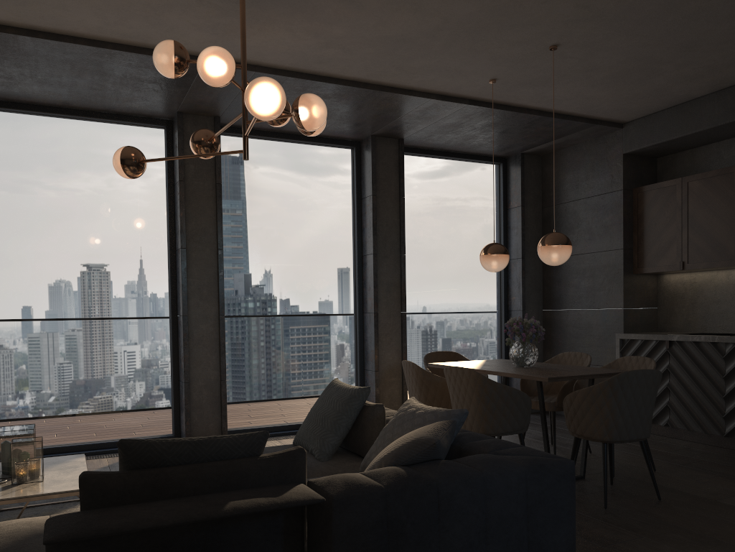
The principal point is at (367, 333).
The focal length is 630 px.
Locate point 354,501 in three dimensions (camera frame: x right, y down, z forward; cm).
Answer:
(-5, 58, 219)

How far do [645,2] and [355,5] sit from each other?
5.79 feet

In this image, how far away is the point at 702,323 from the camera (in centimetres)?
617

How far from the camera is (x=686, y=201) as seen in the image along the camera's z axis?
5893 millimetres

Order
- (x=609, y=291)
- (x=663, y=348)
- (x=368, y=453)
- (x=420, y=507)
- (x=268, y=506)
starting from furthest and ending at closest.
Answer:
(x=609, y=291) > (x=663, y=348) > (x=368, y=453) > (x=420, y=507) > (x=268, y=506)

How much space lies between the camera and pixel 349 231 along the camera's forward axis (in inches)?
263

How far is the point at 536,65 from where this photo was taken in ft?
15.8

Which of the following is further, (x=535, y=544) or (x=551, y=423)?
(x=551, y=423)

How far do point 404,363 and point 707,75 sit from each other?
336 centimetres

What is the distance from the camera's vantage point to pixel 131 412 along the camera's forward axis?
578cm

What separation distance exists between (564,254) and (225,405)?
3.27 m

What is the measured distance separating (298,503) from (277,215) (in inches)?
182

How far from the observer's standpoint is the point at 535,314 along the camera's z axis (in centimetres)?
744

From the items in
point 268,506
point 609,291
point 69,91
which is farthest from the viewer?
point 609,291

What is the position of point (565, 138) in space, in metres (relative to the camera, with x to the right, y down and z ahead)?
(2.09, -2.06, 6.69)

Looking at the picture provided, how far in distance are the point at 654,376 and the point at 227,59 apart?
298 centimetres

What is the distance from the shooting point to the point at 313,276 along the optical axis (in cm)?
651

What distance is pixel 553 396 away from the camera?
5315 mm

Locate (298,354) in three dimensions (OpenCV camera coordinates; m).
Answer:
(-0.70, 0.21, 6.46)

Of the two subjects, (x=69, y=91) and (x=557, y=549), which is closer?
(x=557, y=549)

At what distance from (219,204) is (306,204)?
1.01 m

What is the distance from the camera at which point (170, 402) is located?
5922 mm

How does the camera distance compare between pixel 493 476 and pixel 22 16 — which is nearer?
pixel 493 476
